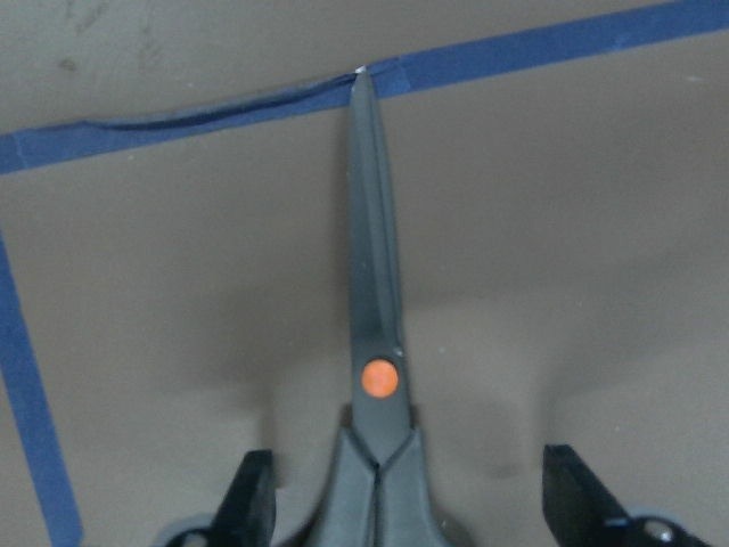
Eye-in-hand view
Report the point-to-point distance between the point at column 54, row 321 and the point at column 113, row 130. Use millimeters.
roughly 54 mm
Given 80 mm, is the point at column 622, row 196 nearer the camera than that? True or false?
False.
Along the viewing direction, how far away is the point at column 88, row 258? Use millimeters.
I'd estimate 143 mm.
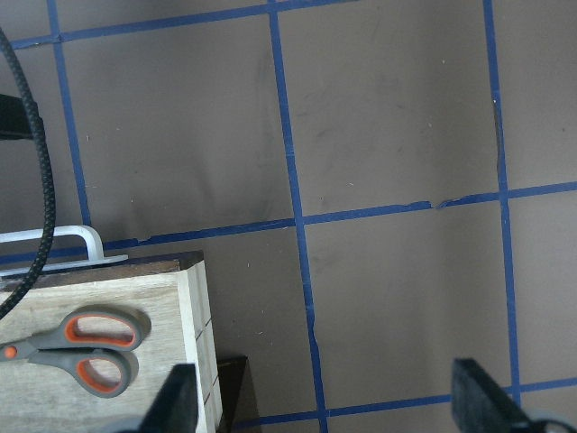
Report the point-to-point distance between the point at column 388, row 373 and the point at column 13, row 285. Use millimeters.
roughly 404 mm
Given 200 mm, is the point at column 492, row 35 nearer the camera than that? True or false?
False.
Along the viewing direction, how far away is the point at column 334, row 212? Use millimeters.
I'd estimate 485 mm.
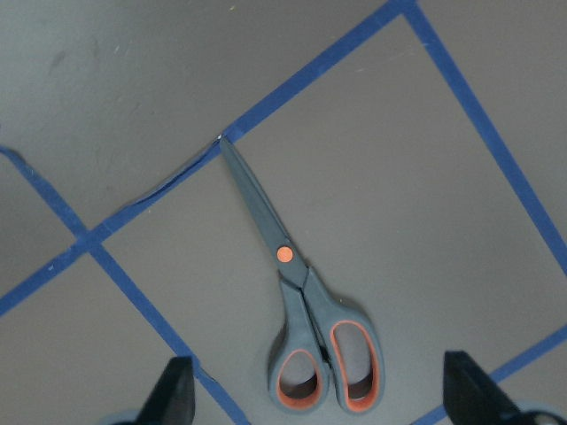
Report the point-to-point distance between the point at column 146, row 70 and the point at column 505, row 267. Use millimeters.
roughly 256 mm
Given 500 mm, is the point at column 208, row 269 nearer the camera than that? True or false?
True.
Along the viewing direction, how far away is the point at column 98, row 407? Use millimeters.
I'd estimate 282 mm.
